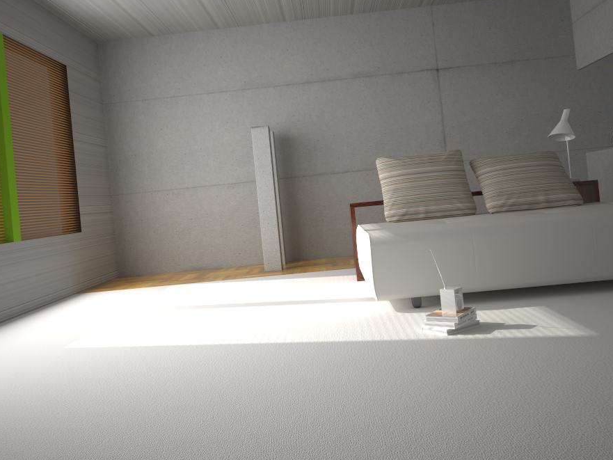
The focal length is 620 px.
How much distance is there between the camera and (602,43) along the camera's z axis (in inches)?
247

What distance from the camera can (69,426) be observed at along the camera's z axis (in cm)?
247

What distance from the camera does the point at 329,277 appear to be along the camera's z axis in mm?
6154

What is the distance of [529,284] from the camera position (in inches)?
160

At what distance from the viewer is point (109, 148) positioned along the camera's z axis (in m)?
8.11

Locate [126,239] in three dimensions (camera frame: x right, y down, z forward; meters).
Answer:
(-2.38, 0.12, 8.17)

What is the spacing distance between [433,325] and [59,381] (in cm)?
198

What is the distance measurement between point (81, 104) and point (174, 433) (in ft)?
19.6

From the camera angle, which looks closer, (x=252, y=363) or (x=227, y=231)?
(x=252, y=363)

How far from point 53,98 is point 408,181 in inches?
172

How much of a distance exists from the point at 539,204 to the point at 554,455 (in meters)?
3.67

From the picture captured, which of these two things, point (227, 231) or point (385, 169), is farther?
point (227, 231)

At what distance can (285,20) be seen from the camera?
788cm

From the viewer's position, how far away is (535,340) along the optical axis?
3.07 m

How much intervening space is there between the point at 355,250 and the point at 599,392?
347 centimetres

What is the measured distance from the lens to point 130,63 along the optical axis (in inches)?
316

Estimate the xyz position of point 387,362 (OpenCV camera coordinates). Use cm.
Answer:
(38, 62, 293)

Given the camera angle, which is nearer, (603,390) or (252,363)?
(603,390)

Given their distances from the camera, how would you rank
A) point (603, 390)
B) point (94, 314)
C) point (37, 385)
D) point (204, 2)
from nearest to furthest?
point (603, 390), point (37, 385), point (94, 314), point (204, 2)

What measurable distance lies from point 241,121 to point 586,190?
14.1 feet

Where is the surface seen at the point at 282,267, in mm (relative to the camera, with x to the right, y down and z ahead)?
(-284, 435, 7208)

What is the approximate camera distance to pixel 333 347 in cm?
332

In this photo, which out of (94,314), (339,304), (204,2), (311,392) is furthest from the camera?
(204,2)
